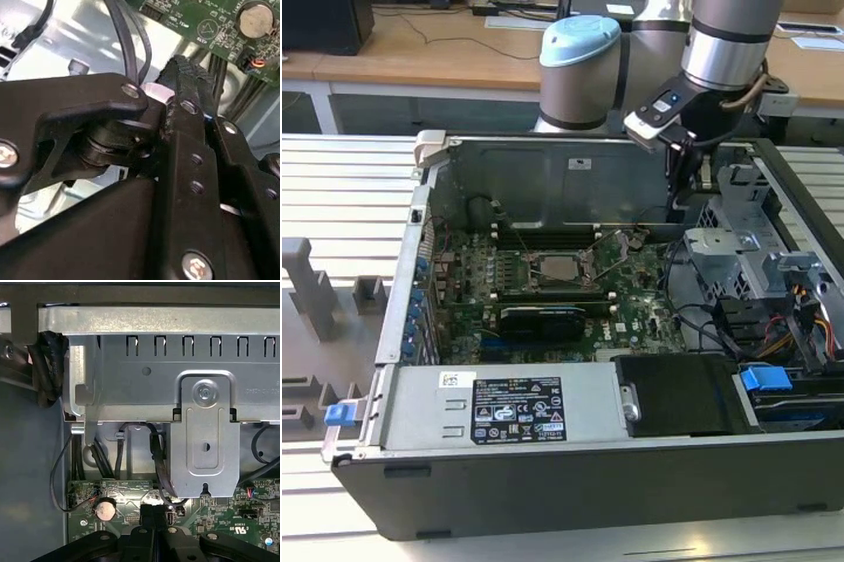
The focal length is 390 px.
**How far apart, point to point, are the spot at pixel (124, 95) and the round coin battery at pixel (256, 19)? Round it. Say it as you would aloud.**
five inches

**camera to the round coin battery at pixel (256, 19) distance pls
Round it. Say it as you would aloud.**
eight inches

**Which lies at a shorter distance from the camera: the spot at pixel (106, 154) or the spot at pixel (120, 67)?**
the spot at pixel (106, 154)

